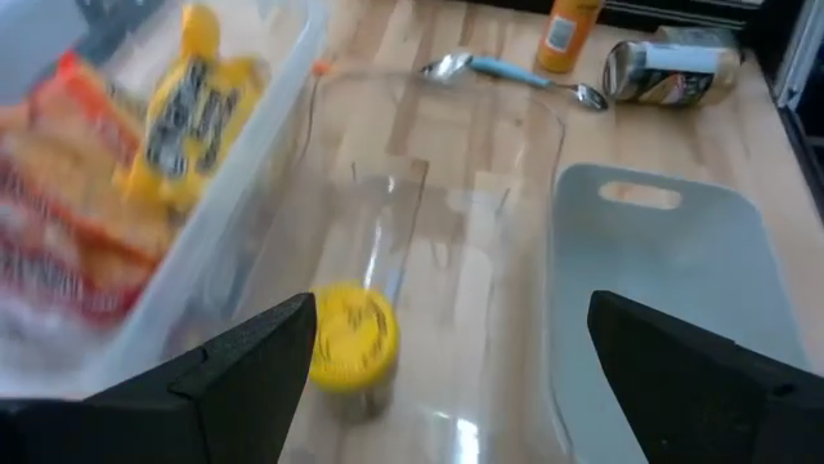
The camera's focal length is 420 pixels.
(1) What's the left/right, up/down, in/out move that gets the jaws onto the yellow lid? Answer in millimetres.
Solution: Left by 41 mm, down by 51 mm, forward by 63 mm.
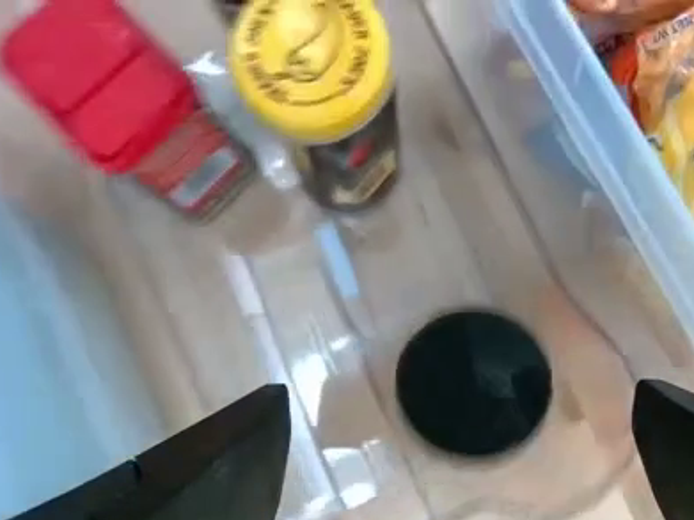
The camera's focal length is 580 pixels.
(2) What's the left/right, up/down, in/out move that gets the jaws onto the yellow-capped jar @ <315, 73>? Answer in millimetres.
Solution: Left by 42 mm, up by 64 mm, forward by 88 mm.
